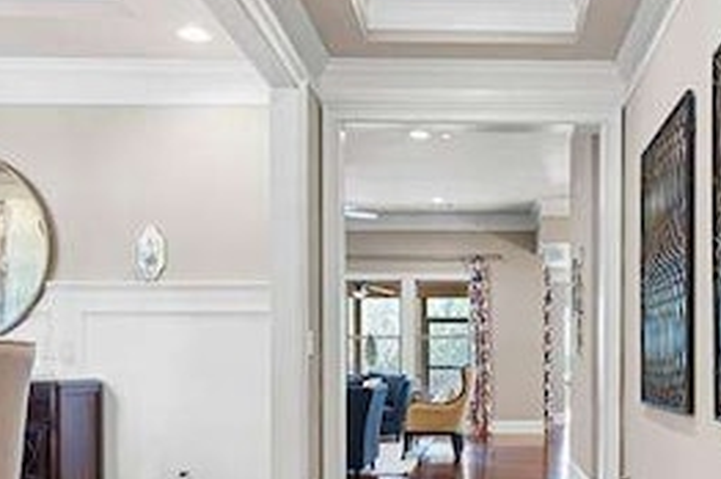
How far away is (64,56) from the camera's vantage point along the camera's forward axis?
182 inches

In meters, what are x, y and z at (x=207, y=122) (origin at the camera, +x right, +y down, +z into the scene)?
(-0.76, -0.58, 4.62)

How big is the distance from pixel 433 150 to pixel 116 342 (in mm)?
3568

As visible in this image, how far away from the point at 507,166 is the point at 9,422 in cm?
562

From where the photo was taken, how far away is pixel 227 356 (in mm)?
4458

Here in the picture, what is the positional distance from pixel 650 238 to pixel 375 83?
165cm

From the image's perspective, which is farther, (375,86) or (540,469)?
(540,469)

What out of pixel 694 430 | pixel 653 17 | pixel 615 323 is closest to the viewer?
pixel 694 430

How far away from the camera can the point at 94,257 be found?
15.1ft

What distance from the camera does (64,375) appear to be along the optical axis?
178 inches

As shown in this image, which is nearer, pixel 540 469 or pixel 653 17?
pixel 653 17

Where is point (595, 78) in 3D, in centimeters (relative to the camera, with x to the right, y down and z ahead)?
(120, -81, 419)

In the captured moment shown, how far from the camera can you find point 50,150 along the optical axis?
15.4ft

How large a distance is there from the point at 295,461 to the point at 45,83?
2388 mm

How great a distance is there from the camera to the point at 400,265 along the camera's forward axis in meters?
10.8

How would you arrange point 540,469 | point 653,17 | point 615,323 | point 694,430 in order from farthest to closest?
point 540,469
point 615,323
point 653,17
point 694,430

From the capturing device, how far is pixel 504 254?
10.5 metres

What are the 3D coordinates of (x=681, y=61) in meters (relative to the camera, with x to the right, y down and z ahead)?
(1.17, -0.64, 2.96)

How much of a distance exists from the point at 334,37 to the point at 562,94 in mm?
1164

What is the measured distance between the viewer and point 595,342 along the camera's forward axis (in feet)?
16.1

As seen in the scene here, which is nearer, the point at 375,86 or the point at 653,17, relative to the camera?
the point at 653,17

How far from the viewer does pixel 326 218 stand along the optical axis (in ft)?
14.2

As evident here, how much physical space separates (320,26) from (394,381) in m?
4.72
